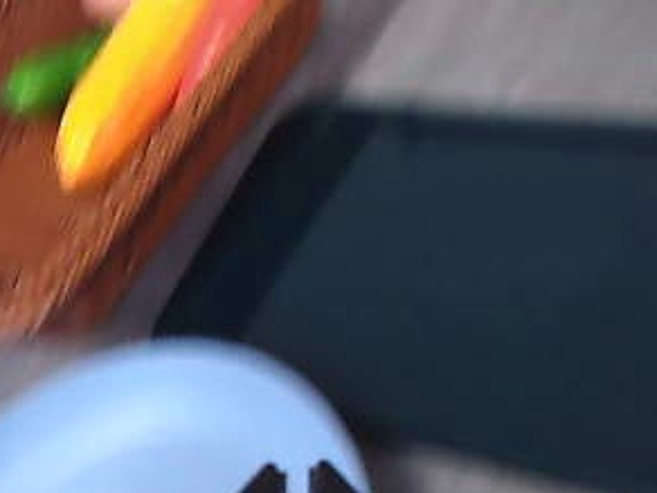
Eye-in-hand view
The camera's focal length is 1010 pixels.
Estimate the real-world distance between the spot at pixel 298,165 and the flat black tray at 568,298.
151 mm
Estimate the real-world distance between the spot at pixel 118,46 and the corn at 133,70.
18 mm
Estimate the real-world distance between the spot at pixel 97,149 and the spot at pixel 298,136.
95 mm
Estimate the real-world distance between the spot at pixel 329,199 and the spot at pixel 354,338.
79 mm
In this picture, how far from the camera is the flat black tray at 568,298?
375 mm
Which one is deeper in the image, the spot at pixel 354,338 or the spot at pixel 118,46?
the spot at pixel 118,46
